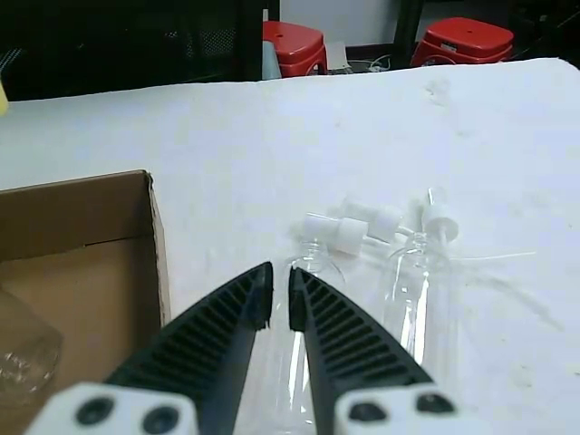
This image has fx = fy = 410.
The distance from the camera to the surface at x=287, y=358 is 9.0 inches.
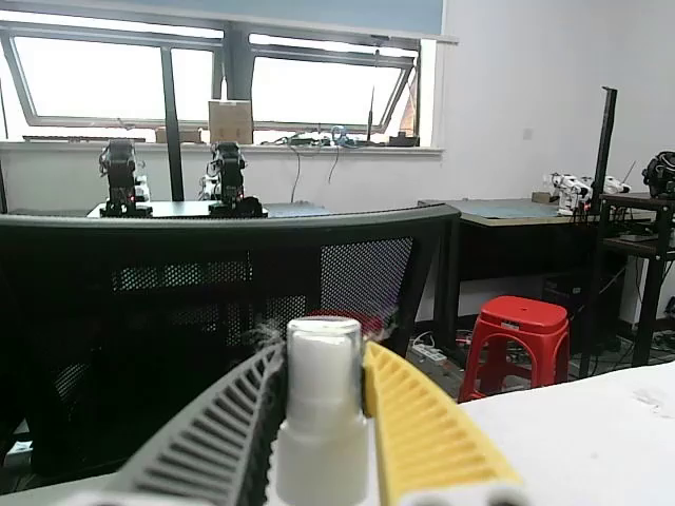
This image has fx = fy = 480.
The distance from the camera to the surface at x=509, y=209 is 78.7 inches.
